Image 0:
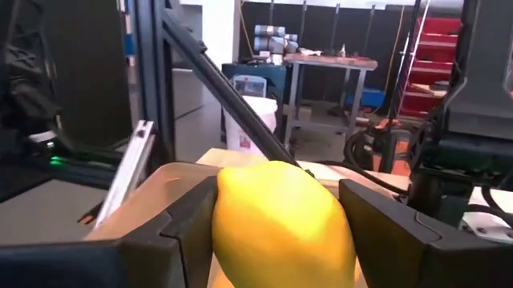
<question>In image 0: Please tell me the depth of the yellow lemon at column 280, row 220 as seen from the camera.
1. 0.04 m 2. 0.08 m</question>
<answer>2</answer>
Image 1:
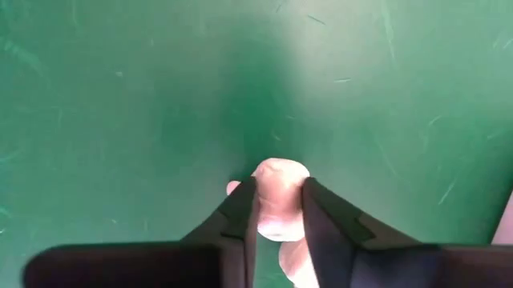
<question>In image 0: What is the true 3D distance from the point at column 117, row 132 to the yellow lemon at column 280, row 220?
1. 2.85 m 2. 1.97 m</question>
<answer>1</answer>
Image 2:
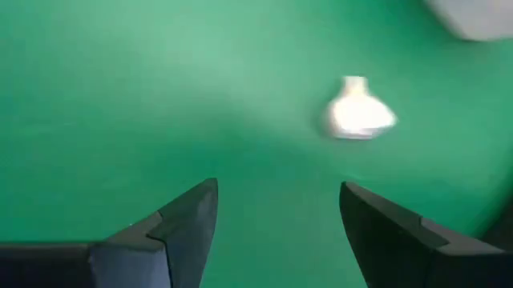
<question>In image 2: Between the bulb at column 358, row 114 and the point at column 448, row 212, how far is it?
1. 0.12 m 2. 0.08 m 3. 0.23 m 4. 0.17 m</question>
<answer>1</answer>
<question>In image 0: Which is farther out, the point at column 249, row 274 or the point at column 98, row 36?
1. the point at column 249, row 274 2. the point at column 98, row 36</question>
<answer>2</answer>
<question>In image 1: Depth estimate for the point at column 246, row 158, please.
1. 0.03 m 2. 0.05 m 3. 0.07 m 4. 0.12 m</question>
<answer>4</answer>
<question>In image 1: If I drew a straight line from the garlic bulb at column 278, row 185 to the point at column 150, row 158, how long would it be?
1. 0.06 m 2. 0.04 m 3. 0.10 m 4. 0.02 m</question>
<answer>1</answer>
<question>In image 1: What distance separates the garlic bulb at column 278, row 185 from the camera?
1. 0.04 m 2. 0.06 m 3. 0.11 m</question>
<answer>3</answer>
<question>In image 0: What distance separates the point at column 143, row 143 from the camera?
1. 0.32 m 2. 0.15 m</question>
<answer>1</answer>
